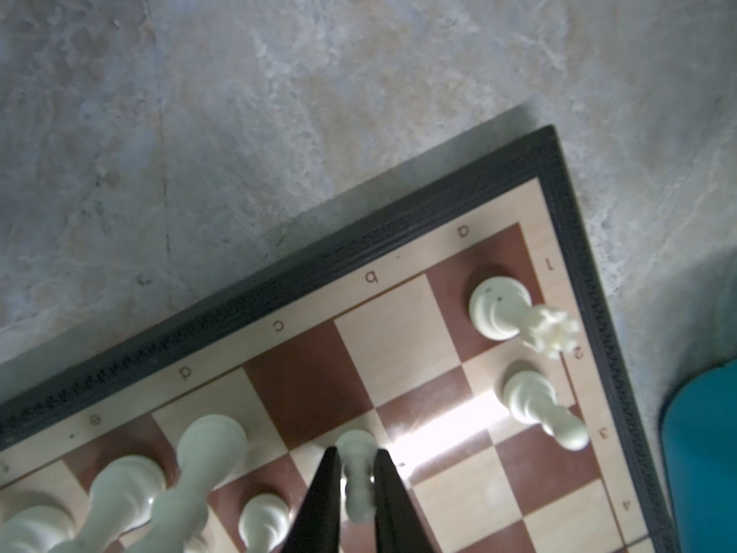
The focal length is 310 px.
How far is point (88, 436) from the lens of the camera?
3.55 inches

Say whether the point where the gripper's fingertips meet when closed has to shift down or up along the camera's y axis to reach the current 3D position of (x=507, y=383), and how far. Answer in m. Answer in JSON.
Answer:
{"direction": "up", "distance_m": 0.021}

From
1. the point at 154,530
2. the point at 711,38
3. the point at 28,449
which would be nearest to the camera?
the point at 154,530

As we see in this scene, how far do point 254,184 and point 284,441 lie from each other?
0.078m

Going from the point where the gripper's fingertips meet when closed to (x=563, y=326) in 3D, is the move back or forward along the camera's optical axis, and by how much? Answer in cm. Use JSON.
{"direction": "back", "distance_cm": 2.0}

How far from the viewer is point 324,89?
0.098 m

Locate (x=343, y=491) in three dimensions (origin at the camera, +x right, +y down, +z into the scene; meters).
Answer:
(-0.008, 0.061, 0.093)

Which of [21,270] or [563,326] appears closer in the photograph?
[563,326]

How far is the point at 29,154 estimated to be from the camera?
90 mm

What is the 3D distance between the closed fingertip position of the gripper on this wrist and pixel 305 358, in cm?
3.3

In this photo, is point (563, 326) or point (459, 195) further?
point (459, 195)

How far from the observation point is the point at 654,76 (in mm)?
110

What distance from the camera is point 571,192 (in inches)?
3.88

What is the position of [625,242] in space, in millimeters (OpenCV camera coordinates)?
(93, -11, 118)

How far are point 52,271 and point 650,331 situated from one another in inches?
8.43

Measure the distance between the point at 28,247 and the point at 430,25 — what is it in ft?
0.465

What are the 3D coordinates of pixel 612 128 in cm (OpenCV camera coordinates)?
(8.3, -4.7, 11.1)

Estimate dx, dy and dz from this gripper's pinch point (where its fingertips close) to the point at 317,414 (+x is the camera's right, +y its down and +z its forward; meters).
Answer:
(-0.011, -0.012, 0.006)

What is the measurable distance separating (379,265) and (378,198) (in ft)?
0.077

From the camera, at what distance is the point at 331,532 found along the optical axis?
0.066 metres

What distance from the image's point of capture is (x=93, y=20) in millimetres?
87

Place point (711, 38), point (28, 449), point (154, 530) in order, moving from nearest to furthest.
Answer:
point (154, 530)
point (28, 449)
point (711, 38)

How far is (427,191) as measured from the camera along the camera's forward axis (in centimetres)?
9.5

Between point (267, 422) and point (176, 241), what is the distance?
0.204ft

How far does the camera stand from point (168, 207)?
97 mm

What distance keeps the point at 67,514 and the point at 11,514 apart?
0.017 m

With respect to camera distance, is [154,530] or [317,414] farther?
[317,414]
